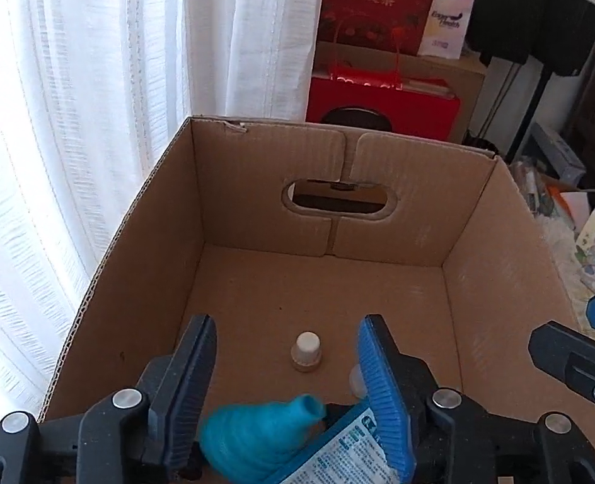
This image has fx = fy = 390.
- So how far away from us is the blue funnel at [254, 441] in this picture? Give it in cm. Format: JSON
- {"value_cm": 20.3}
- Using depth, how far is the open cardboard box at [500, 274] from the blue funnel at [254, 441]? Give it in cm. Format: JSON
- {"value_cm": 20.9}
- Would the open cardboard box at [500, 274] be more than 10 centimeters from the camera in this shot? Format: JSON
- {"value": true}
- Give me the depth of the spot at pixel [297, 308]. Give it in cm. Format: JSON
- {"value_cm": 33.5}
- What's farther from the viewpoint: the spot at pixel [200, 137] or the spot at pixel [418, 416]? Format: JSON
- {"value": "spot at pixel [200, 137]"}
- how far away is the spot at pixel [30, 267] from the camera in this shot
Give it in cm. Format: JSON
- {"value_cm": 19.5}
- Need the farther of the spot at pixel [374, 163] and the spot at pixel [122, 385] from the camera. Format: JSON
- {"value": "spot at pixel [374, 163]"}
